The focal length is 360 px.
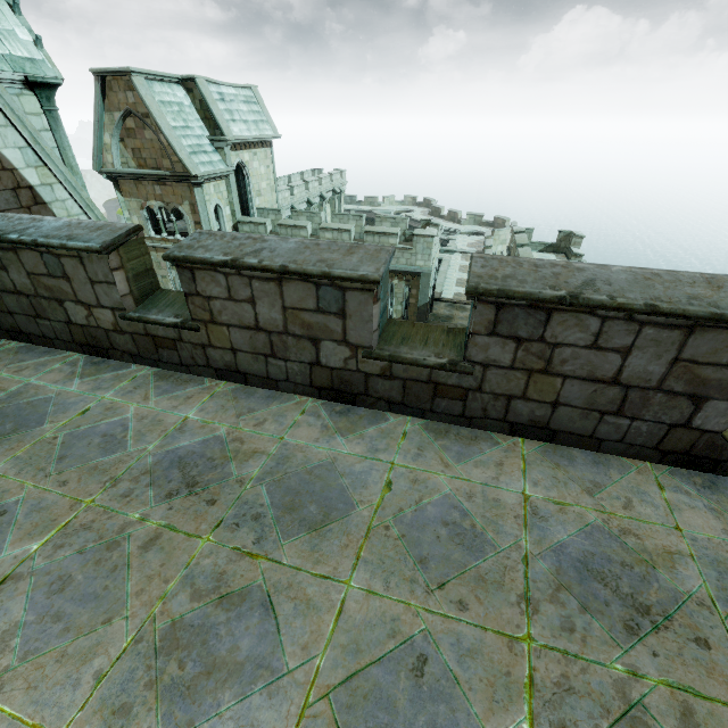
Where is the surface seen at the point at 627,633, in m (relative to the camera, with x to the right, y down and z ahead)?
(1.75, 1.79, 2.42)

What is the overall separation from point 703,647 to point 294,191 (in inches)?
1341

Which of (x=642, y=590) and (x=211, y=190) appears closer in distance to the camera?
(x=642, y=590)

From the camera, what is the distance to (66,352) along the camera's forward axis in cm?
530

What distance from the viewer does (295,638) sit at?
7.80 ft

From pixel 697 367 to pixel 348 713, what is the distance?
362cm

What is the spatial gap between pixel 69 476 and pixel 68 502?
0.34 meters

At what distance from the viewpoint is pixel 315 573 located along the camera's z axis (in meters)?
2.72

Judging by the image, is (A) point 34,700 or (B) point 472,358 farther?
(B) point 472,358

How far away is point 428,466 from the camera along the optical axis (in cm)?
358

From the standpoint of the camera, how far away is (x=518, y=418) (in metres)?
3.80

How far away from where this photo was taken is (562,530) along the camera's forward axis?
3025 millimetres

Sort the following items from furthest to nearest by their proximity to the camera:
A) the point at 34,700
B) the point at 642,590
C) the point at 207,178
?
the point at 207,178
the point at 642,590
the point at 34,700

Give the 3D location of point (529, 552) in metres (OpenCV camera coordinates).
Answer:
(1.31, 1.48, 2.87)

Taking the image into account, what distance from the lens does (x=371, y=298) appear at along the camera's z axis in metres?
3.53

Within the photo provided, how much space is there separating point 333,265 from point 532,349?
80.3 inches

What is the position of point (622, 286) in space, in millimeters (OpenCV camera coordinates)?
(2195, -661, 3088)

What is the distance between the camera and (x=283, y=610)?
252cm

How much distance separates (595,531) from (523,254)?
17.9 metres

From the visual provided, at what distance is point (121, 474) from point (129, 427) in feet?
2.31

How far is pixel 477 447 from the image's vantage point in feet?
12.5

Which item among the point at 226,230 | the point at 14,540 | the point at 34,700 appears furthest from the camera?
the point at 226,230
